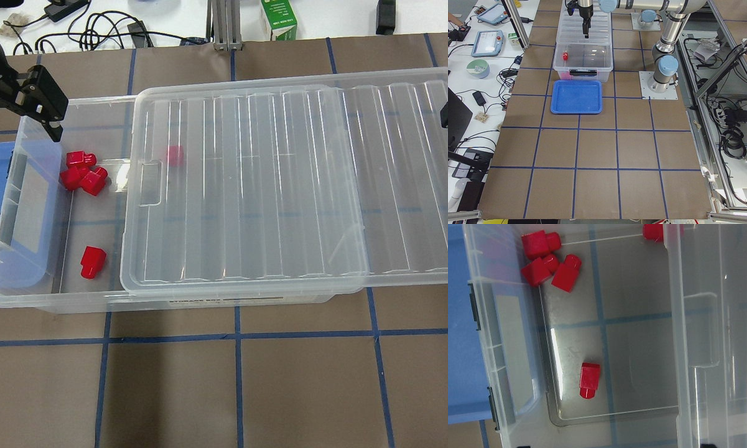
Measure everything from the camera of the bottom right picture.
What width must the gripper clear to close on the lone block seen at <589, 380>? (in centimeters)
Around 3.1 cm across.

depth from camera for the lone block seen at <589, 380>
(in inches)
I'd estimate 17.9 in.

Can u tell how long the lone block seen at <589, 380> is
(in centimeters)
Roughly 6.1 cm.

